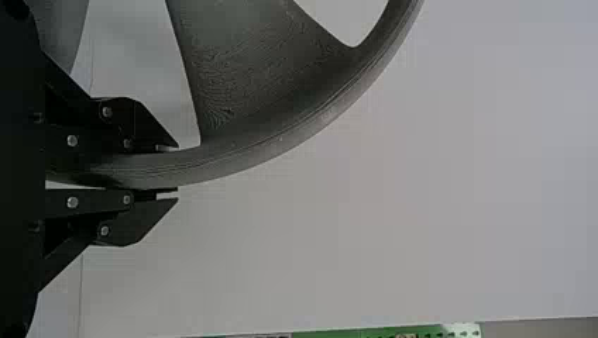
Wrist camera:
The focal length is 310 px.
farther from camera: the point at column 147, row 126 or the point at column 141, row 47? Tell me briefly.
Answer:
The farther one is the point at column 141, row 47.
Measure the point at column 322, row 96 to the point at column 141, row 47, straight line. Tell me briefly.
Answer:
Looks like 0.395 m.
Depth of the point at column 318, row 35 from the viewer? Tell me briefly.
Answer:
It's 0.145 m away.
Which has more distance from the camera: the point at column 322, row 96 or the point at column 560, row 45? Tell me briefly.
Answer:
The point at column 560, row 45 sits farther back.
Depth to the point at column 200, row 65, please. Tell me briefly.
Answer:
I'd estimate 0.142 m.
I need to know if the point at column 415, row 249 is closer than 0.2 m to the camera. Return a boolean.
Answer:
false
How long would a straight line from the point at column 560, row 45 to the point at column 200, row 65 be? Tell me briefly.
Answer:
Around 0.522 m, point to point.
